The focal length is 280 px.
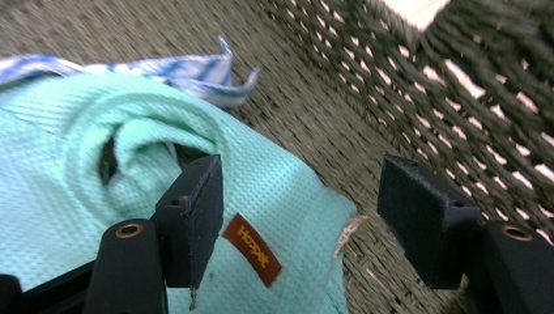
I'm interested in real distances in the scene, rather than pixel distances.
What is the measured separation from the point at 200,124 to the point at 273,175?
0.039 m

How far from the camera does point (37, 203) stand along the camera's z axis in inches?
4.29

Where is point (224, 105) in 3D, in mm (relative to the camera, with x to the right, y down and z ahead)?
(-28, -28, 154)

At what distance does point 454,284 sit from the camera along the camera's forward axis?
72 mm

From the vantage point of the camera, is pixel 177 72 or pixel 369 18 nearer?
pixel 369 18

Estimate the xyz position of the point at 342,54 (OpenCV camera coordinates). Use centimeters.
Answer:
(3.6, -5.5, 15.1)

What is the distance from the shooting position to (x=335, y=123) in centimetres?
17.0

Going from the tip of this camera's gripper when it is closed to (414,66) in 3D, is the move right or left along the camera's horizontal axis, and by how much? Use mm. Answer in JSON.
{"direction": "right", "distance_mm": 47}

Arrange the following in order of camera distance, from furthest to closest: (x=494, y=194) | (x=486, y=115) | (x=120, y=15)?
(x=120, y=15), (x=494, y=194), (x=486, y=115)

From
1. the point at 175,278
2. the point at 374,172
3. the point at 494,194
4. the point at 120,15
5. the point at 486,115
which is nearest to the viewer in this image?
the point at 175,278

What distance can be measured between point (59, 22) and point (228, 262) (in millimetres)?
191

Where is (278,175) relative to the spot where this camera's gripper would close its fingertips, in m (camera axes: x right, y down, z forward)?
(-0.009, 0.002, 0.016)

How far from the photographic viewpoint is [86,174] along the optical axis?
4.76 inches

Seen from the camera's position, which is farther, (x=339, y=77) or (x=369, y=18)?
(x=339, y=77)

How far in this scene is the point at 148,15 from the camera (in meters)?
0.186

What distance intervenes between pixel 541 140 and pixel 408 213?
5.8cm

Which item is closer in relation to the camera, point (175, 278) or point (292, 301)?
point (175, 278)

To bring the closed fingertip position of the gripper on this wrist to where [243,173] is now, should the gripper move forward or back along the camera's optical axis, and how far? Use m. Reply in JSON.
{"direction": "forward", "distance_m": 0.019}

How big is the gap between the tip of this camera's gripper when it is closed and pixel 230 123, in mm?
38

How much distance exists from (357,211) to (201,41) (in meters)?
0.142

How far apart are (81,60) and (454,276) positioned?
0.215 m

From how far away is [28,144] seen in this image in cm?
12.5

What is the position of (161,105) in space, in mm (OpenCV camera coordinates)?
(-50, -22, 123)

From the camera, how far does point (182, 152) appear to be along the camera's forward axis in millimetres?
134

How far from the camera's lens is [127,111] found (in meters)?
0.128

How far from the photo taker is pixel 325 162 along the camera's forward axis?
0.163 metres

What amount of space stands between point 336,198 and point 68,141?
0.417 feet
